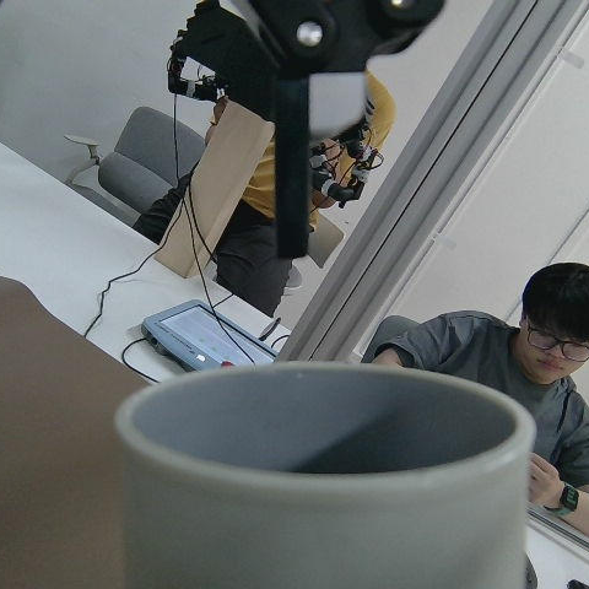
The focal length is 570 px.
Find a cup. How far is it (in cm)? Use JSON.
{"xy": [322, 514], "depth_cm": 8.2}
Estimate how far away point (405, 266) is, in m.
0.53
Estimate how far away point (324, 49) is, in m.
0.18
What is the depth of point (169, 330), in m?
0.98
